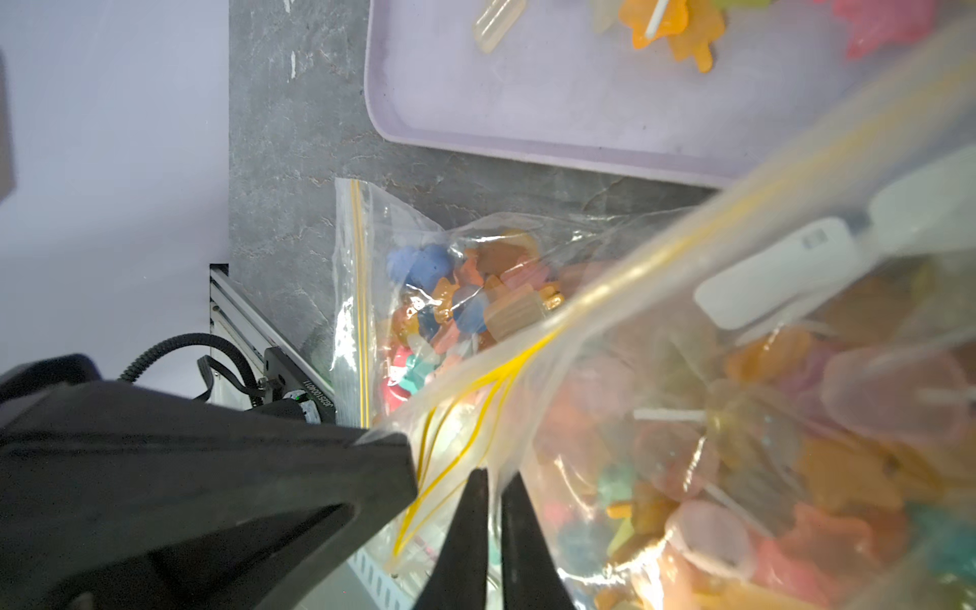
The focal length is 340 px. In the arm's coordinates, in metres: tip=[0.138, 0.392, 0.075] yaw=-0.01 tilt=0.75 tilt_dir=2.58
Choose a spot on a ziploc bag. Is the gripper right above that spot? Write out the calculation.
Ziploc bag: at (730, 414)
Where the gripper would land: (584, 414)
Gap right in the image ≈ 0.050 m
Gap up in the image ≈ 0.019 m
Image right, in the arm's axes = (cos(yaw), sin(yaw)) = (cos(-0.01), sin(-0.01)) = (1.000, -0.010)
Image up, in the arm's axes = (-sin(yaw), cos(yaw)) = (0.010, 1.000)
Move = gap right × image right + gap up × image up = 0.050 × (1.000, -0.010) + 0.019 × (0.010, 1.000) = (0.050, 0.018) m
New position = tip + move = (0.138, 0.392) + (0.050, 0.018) = (0.188, 0.410) m
Length of the move = √(0.050² + 0.018²) = 0.053 m
Lined up (within 0.02 m)? 0.053 ≥ 0.02, so no
